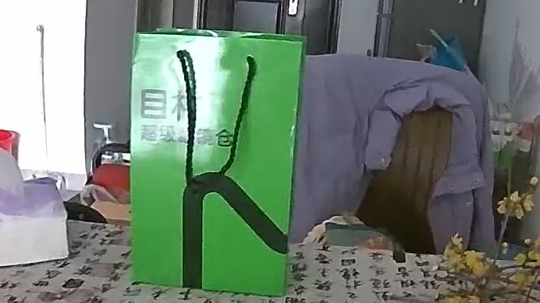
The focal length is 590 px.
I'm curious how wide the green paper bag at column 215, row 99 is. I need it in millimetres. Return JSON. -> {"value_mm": 180}
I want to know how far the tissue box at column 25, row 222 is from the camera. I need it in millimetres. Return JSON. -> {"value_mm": 643}
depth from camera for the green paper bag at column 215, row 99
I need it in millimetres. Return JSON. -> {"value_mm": 598}
